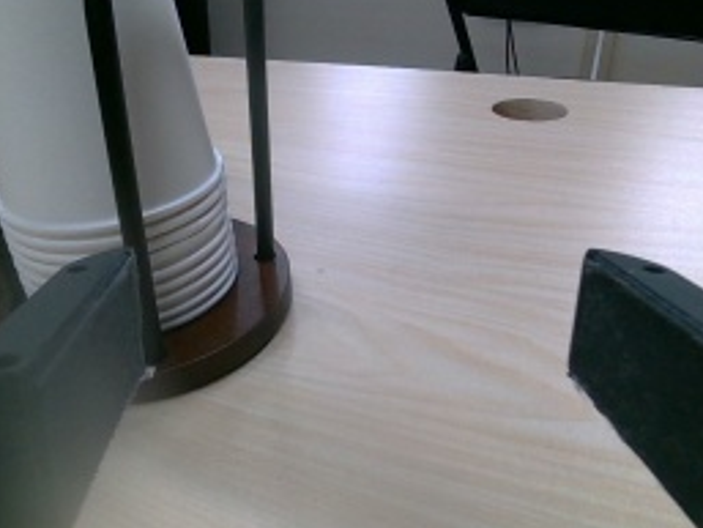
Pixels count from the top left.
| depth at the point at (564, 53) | 1434 millimeters. |
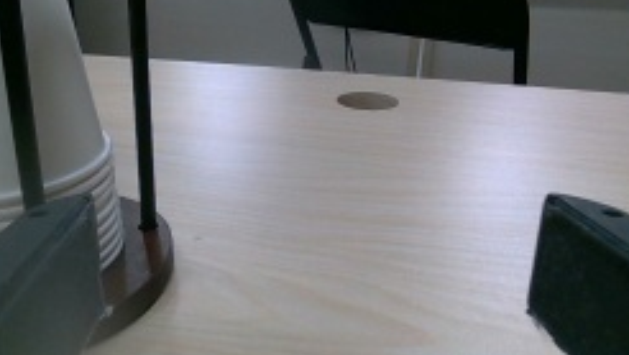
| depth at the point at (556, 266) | 96 millimeters. |
